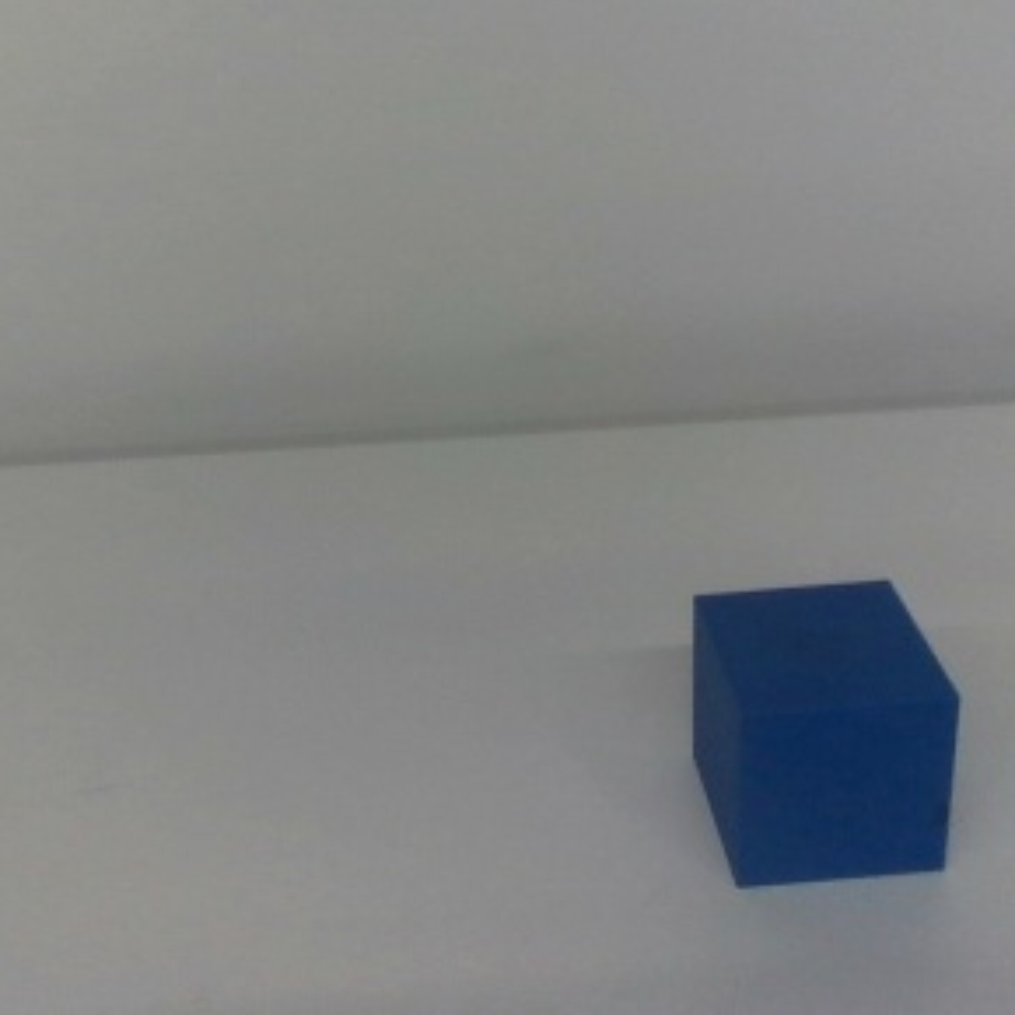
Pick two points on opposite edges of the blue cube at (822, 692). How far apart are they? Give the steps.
Physical size ≈ 6.7 cm
Edges: (814, 590), (838, 876)
Size in pixels = sqrt((838 - 814)^2 + (876 - 590)^2) = 287 px
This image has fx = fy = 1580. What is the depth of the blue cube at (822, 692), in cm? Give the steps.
Distance from the camera = focal length * physical size / size in pixels = 1580 * 6.7 / 287 = 36.9 cm
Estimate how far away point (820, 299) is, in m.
0.628
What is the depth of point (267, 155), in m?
0.593
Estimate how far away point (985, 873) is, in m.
0.377
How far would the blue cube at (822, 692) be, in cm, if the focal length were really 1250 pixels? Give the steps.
Distance from the camera = focal length * physical size / size in pixels = 1250 * 6.7 / 287 = 29.2 cm
